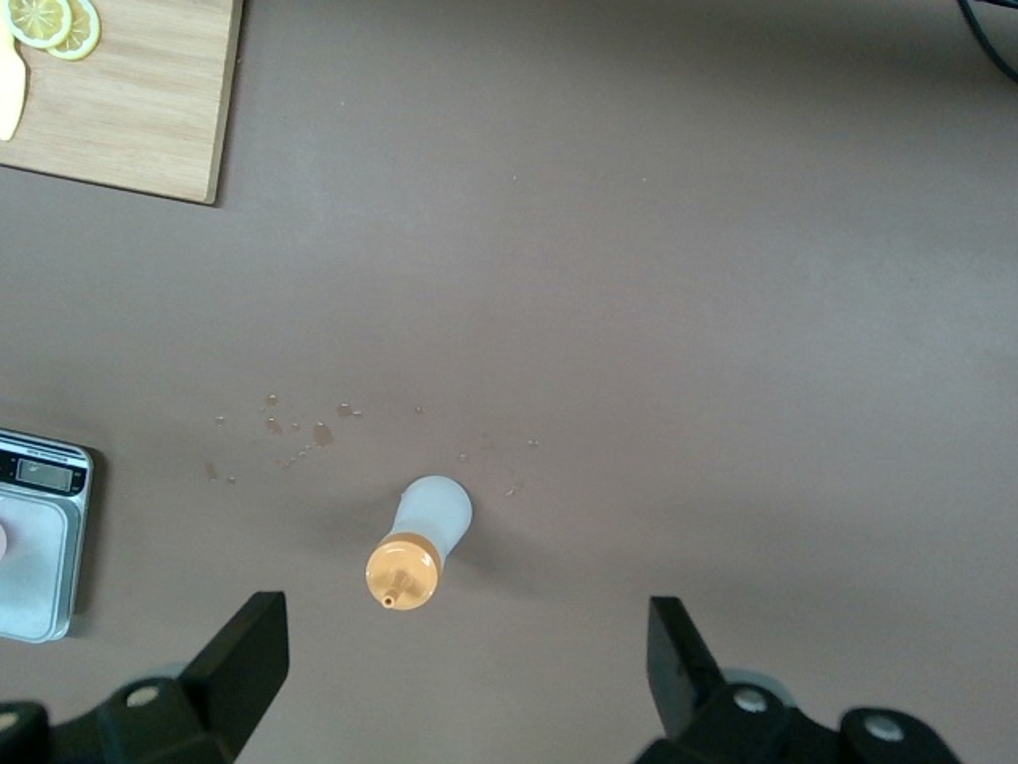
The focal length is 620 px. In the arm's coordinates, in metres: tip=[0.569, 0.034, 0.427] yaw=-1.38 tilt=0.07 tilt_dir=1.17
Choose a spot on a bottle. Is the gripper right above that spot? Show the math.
Bottle: pixel (433, 516)
Going straight down, the gripper lands at: (523, 411)
Error right in the picture ≈ -0.074 m
Error up in the picture ≈ -0.077 m
Picture right, in the arm's axes = (cos(yaw), sin(yaw)) = (cos(-1.38), sin(-1.38)) = (0.190, -0.982)
Picture up, in the arm's axes = (-sin(yaw), cos(yaw)) = (0.982, 0.190)
Move = error right × picture right + error up × picture up = -0.074 × (0.190, -0.982) + (-0.077) × (0.982, 0.190) = (-0.090, 0.058) m
New position = tip + move = (0.569, 0.034) + (-0.090, 0.058) = (0.479, 0.092) m
Distance to move = √((-0.090)² + 0.058²) = 0.107 m
Lined up (within 0.02 m)? 0.107 ≥ 0.02, so no
